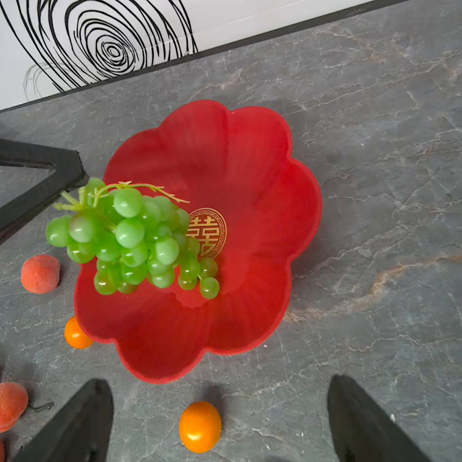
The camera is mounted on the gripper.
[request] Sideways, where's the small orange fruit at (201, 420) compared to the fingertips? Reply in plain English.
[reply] 1.0 centimetres to the left, more or less.
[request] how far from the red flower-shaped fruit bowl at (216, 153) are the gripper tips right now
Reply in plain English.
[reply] I estimate 27.4 centimetres.
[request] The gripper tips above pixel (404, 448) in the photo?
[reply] Yes.
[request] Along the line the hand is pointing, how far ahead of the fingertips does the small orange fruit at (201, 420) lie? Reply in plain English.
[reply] Still 8.5 centimetres.
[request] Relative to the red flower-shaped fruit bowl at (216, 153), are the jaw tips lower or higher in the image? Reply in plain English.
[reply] In the image, the jaw tips appear lower than the red flower-shaped fruit bowl at (216, 153).
